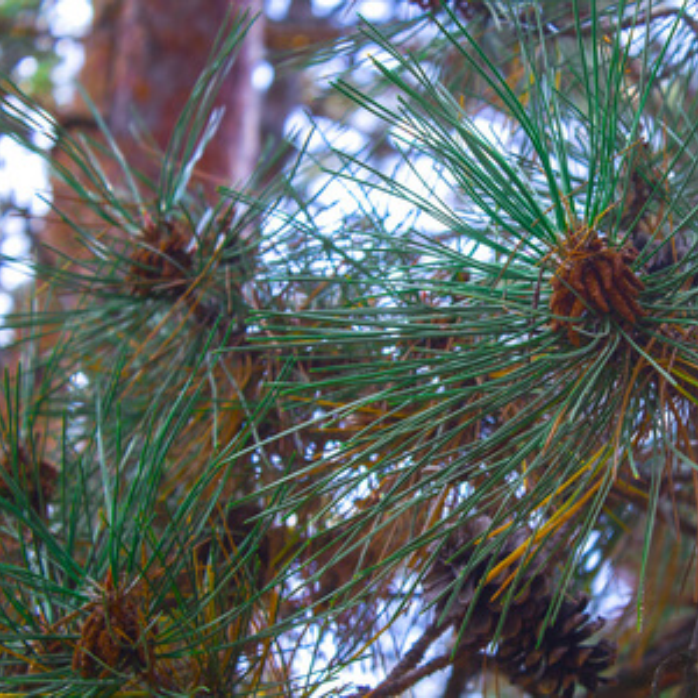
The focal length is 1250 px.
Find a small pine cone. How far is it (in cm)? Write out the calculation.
Location: (492, 592)
Opposite edges: (438, 559), (540, 620)
Apparent span = sqrt((540 - 438)^2 + (620 - 559)^2) = 119 px
Actual span ≈ 5.6 cm
Distance = focal length * actual span / apparent span = 1250 * 5.6 / 119 = 58.8 cm
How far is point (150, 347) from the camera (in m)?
0.735
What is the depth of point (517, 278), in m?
0.513
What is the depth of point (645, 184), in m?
0.583
